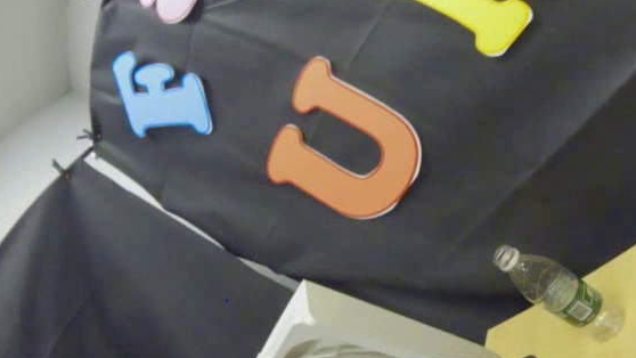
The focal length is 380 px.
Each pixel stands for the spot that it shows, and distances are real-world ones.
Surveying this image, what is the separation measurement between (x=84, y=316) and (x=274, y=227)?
2.214 feet

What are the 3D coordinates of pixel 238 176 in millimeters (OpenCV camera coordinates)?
(-187, -13, 860)

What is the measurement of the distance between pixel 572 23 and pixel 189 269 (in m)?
0.966

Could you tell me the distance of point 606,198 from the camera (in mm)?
471

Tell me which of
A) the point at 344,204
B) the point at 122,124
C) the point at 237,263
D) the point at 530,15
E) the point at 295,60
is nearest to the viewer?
the point at 530,15

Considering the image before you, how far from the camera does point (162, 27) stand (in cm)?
78.1

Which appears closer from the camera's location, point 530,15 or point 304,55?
point 530,15

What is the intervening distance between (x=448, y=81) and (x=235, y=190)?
562 millimetres

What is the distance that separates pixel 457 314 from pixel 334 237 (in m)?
0.354

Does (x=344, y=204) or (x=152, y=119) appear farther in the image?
(x=152, y=119)

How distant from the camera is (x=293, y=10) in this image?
63.7 cm

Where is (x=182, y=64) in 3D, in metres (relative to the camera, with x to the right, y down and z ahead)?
(-0.328, -0.323, 0.803)

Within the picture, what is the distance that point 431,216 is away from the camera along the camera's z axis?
26.55 inches

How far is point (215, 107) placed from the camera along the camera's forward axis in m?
0.809

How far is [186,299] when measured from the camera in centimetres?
88.2

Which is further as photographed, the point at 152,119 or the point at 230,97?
the point at 152,119

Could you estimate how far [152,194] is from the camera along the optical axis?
3.411 ft

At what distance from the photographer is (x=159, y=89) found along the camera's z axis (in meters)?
0.861

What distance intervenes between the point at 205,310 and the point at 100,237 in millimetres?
404

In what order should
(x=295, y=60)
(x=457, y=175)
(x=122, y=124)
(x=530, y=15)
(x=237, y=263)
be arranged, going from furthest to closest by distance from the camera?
1. (x=122, y=124)
2. (x=237, y=263)
3. (x=295, y=60)
4. (x=457, y=175)
5. (x=530, y=15)

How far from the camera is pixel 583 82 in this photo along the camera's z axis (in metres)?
0.431

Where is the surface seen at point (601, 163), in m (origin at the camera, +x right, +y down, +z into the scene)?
(0.436, -0.055, 0.459)

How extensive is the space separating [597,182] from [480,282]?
0.339 metres
